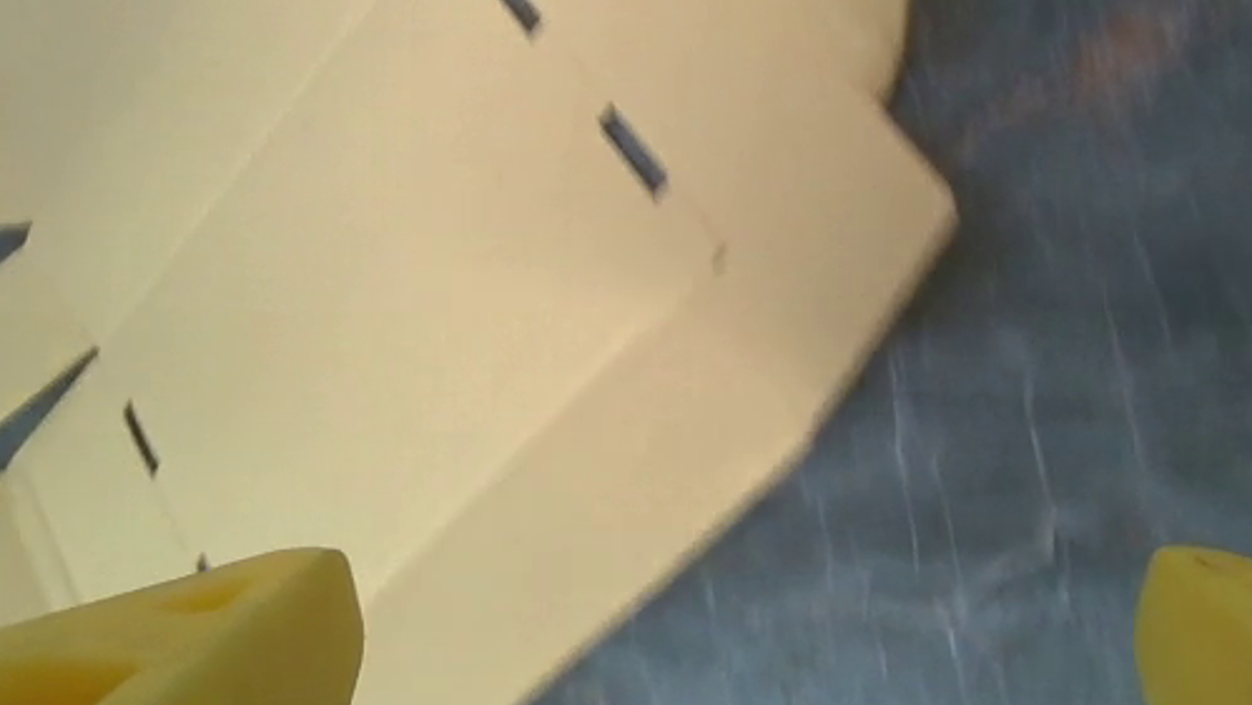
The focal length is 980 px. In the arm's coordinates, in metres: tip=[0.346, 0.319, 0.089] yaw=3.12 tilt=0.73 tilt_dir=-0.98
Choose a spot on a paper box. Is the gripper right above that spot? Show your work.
Paper box: pixel (508, 282)
Where the gripper would land: (946, 493)
Offset right in the picture ~ -0.087 m
Offset up in the picture ~ 0.036 m
Picture right, in the arm's axes = (cos(yaw), sin(yaw)) = (cos(3.12), sin(3.12)) = (-1.000, 0.022)
Picture up, in the arm's axes = (-sin(yaw), cos(yaw)) = (-0.022, -1.000)
Move = offset right * picture right + offset up * picture up = -0.087 * (-1.000, 0.022) + 0.036 * (-0.022, -1.000) = (0.086, -0.038) m
Goal = tip + move = (0.346, 0.319) + (0.086, -0.038) = (0.432, 0.281) m
Length of the move = sqrt(0.086**2 + (-0.038)**2) = 0.094 m
Lined up (within 0.02 m)? 0.094 >= 0.02, so no
